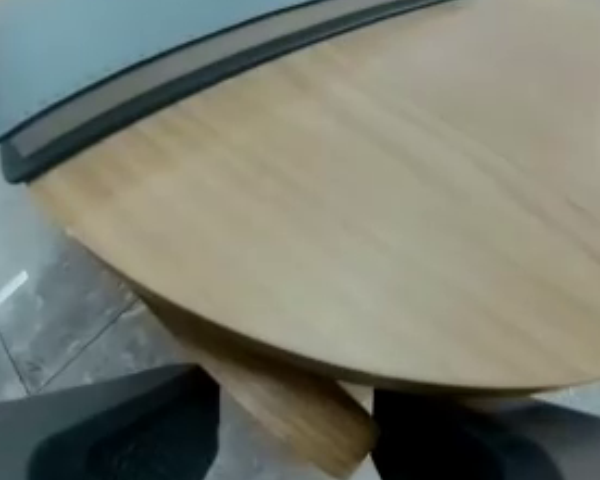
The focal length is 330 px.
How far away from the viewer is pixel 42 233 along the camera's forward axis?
0.56 metres

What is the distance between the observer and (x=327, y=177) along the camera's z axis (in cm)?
6.0

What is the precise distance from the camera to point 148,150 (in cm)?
6.3

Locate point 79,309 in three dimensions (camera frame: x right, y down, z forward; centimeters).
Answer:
(-36.7, 12.3, 48.5)

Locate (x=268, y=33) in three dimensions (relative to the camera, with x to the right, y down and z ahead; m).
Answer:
(-0.009, -0.056, 0.078)

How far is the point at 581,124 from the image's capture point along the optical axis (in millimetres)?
73

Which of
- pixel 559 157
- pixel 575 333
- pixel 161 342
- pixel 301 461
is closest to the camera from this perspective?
pixel 575 333

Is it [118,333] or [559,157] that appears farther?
[118,333]

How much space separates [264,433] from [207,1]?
470 mm

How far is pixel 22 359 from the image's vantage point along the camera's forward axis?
433 millimetres

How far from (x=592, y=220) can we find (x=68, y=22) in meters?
0.15

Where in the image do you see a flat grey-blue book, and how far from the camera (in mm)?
(181, 14), 74 mm

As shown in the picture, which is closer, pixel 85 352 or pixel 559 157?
pixel 559 157

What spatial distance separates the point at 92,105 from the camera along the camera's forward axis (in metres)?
0.06

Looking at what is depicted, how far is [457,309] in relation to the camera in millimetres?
48

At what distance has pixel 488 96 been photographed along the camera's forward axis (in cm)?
7.7

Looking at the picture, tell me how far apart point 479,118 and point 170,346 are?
1.637ft

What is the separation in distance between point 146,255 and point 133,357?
494mm
